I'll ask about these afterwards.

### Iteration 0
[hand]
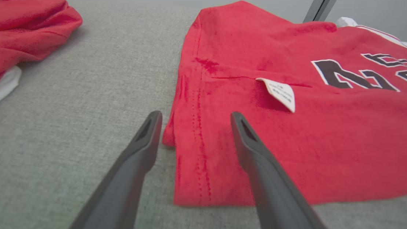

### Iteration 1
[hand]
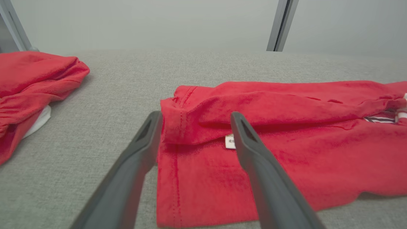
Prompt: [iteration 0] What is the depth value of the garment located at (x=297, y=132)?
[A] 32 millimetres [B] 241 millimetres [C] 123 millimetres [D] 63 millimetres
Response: C

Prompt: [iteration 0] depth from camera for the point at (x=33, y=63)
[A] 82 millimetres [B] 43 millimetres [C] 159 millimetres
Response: C

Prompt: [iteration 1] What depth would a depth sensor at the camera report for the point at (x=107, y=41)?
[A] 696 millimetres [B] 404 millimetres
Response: A

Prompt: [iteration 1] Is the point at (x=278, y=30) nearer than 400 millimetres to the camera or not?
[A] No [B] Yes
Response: A

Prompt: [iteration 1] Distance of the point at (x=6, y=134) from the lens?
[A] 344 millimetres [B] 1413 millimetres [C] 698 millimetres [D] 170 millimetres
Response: D

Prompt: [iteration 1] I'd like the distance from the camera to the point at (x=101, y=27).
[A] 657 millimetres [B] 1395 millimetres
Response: A

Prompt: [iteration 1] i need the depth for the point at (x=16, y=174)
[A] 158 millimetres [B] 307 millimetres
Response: A

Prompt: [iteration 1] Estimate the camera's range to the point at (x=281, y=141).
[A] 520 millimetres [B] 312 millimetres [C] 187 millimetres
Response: C

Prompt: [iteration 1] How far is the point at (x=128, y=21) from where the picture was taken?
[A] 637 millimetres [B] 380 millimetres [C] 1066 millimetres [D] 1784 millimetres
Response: A

